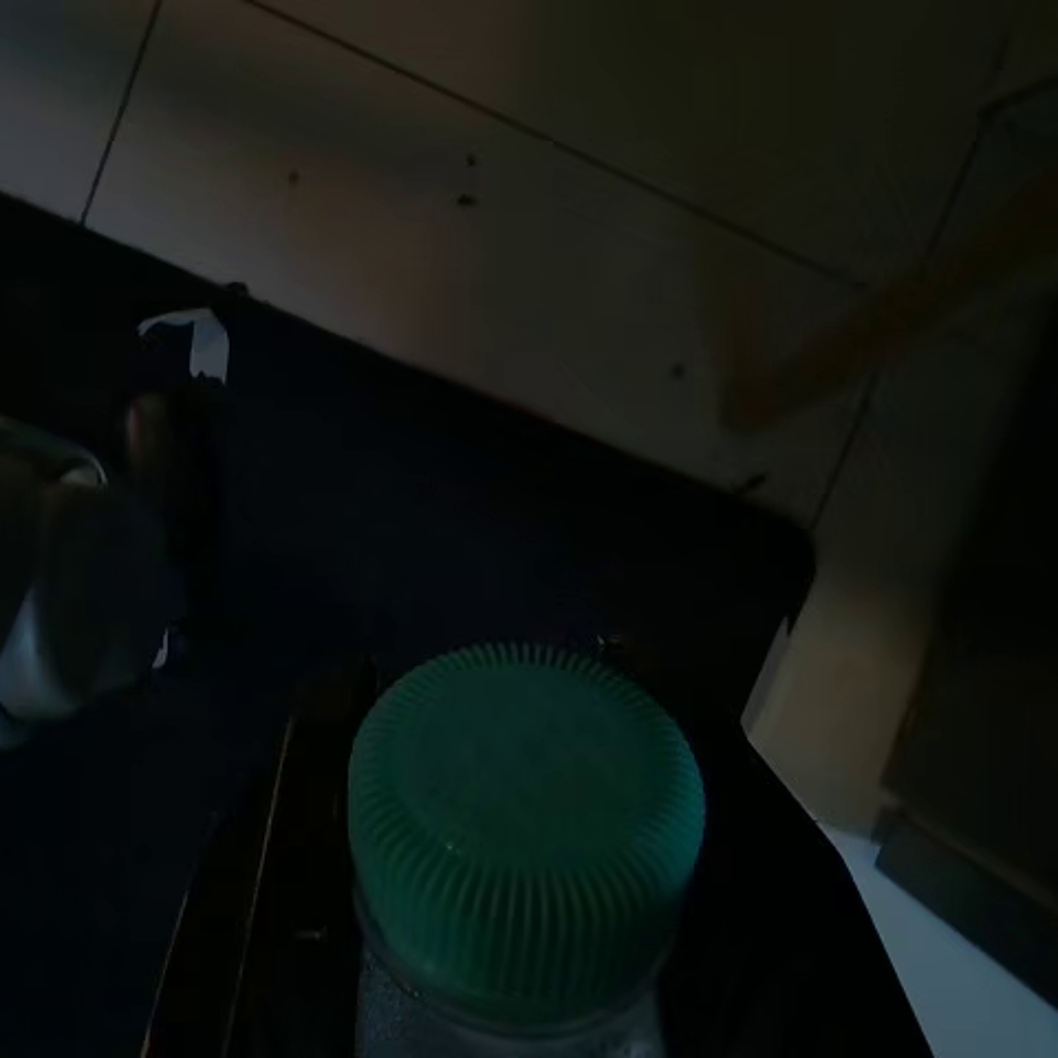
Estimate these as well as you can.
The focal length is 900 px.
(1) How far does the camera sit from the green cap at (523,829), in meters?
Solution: 0.063 m
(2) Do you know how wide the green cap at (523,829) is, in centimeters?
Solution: 2.5 cm
